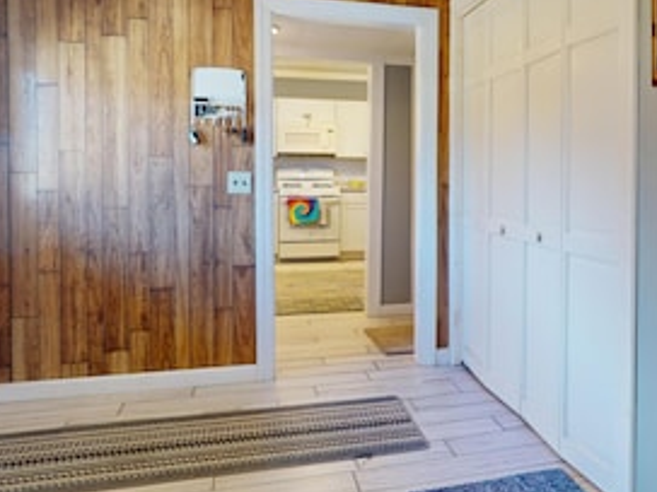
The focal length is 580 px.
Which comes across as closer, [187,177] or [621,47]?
[621,47]

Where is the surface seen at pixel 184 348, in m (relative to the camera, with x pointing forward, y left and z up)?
(3.38, 0.74, -0.53)

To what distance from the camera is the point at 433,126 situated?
11.0 ft

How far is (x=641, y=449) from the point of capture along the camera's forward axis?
5.84ft

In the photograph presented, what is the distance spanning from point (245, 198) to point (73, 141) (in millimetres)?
905

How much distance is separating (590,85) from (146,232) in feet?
7.76

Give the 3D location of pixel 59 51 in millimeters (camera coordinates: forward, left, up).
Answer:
(3067, 1338, 1008)

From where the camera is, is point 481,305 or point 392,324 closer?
point 481,305

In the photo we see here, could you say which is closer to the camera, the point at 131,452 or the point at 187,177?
the point at 131,452

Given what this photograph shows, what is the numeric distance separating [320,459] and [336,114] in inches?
226

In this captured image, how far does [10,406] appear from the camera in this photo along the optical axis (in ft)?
10.6

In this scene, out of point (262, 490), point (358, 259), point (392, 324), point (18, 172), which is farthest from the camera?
point (358, 259)

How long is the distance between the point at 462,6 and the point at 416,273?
1623 millimetres

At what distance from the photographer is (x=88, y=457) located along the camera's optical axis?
8.64 feet

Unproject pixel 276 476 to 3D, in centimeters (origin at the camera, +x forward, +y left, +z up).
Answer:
(240, 17, -87)

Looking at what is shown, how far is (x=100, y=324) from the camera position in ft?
10.8

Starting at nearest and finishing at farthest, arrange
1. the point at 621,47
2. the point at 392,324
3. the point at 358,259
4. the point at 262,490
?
the point at 621,47 → the point at 262,490 → the point at 392,324 → the point at 358,259

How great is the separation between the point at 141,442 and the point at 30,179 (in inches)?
56.6

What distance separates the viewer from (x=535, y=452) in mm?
2439

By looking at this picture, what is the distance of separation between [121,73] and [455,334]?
2.39m

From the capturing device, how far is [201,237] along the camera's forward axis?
10.9ft

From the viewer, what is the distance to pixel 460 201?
340 centimetres

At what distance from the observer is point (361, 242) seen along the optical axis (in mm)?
7686
